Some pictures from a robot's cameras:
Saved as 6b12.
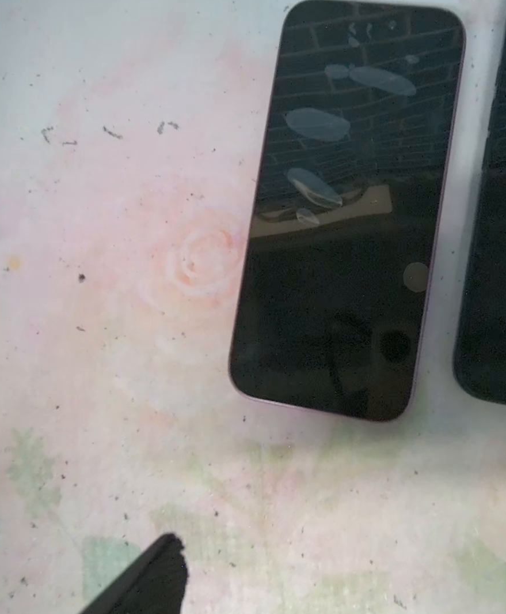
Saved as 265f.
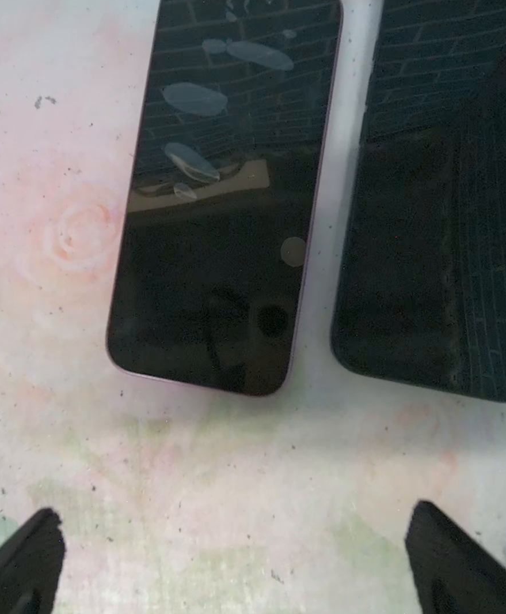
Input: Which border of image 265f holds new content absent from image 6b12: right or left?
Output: Right
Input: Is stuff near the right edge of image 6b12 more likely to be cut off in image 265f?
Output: No
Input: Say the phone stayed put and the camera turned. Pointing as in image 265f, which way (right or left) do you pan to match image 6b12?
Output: Left
